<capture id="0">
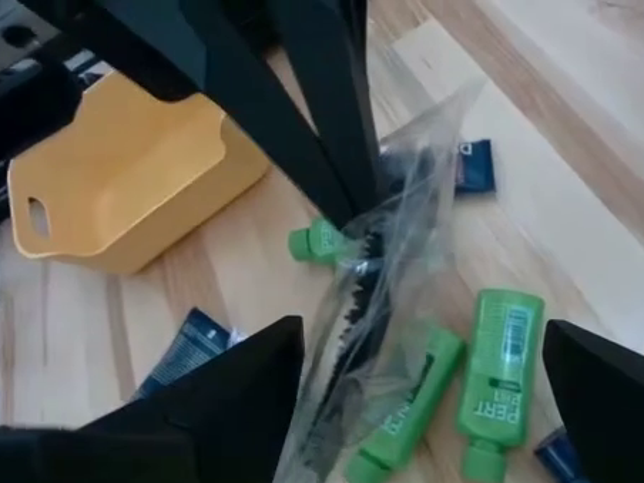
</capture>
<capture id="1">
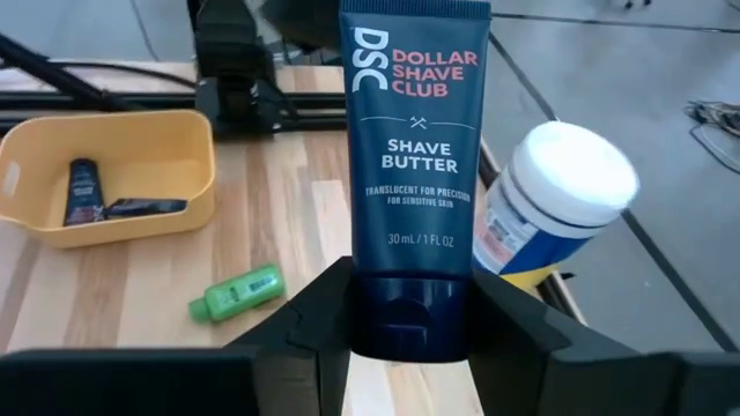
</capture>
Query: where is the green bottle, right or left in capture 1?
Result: left
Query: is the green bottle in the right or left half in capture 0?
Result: right
